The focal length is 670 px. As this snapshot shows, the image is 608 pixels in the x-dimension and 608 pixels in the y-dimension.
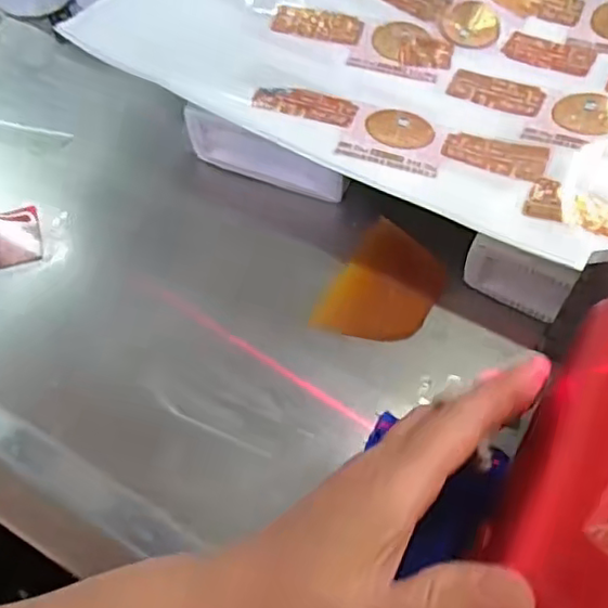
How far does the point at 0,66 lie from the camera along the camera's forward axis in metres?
0.52

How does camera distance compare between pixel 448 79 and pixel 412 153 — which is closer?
pixel 412 153

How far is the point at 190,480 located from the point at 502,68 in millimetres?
316

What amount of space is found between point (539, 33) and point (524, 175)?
13.4cm

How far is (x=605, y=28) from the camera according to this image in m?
0.43

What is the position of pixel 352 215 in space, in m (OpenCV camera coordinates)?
(0.034, -0.058, 0.438)

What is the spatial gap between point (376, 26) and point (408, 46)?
0.089 feet

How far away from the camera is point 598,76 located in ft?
1.33

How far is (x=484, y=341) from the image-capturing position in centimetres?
38.2

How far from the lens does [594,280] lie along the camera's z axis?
1.011 feet

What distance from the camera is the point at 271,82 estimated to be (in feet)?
1.37

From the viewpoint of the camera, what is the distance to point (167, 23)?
44.0cm

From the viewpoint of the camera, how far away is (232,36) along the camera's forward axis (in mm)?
445

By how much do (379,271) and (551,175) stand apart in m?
0.12

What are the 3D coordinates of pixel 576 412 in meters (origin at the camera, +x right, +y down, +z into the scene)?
(0.106, 0.042, 0.247)

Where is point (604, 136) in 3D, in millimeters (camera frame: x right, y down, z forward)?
(181, -101, 383)

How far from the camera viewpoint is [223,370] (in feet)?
1.25

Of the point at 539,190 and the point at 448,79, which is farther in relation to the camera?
the point at 448,79

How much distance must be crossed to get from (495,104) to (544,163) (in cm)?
6.0

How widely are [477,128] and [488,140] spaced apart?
0.01m
